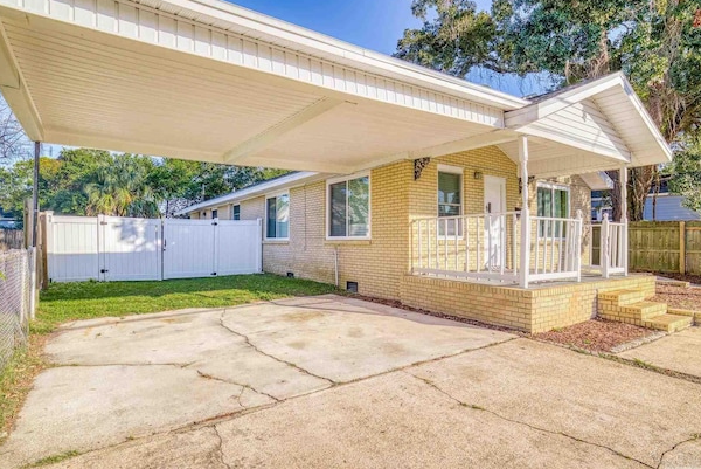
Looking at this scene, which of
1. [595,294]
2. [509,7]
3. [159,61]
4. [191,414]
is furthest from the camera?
[509,7]

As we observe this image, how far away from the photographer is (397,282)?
7814mm

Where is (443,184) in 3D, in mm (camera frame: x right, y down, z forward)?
(1951, -1060, 8123)

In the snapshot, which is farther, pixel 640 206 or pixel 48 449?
pixel 640 206

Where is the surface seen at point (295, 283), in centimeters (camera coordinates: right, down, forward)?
(-150, 132, 1029)

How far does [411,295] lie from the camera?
7269 millimetres

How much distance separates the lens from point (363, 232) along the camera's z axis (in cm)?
884

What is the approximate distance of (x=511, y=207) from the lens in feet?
29.8

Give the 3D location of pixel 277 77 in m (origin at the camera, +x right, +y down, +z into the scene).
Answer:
(-0.70, -1.50, 3.66)

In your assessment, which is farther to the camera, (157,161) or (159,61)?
(157,161)

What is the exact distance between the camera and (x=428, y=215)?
7.78 meters

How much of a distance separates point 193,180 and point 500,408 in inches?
1108

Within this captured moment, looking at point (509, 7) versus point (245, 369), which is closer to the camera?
point (245, 369)

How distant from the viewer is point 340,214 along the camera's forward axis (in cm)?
963

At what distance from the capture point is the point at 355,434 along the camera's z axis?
8.58 feet

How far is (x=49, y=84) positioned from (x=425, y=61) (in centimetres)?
1247

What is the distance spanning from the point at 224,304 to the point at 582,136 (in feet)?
23.2

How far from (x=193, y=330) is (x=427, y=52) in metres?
12.9

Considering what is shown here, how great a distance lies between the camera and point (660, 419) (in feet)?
9.55

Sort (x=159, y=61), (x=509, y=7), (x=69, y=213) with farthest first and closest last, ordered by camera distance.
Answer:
(x=69, y=213) > (x=509, y=7) > (x=159, y=61)

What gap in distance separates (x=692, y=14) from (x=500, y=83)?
16.9ft

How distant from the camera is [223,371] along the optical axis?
3.78 metres

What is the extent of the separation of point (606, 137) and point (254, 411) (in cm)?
752
